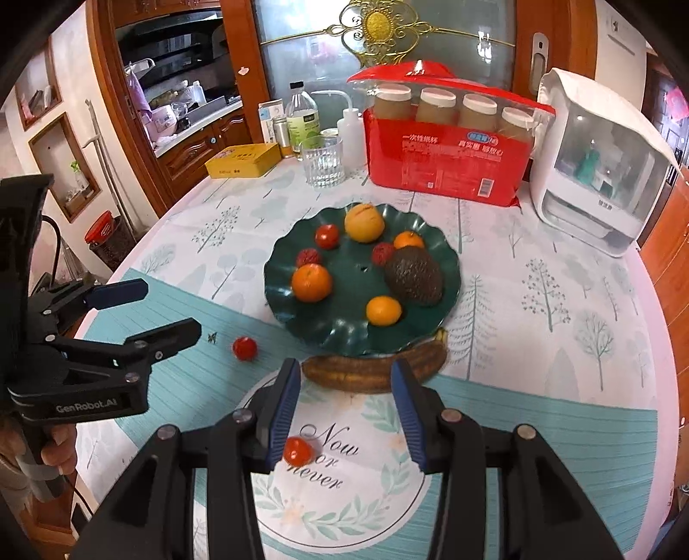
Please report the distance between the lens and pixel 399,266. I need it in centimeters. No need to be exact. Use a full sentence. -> The distance between the lens and pixel 399,266 is 27 cm.
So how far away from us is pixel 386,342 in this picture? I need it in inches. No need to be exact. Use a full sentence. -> Pixel 386,342 appears at a camera distance of 10 in.
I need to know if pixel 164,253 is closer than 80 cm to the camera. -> yep
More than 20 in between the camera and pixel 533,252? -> nope
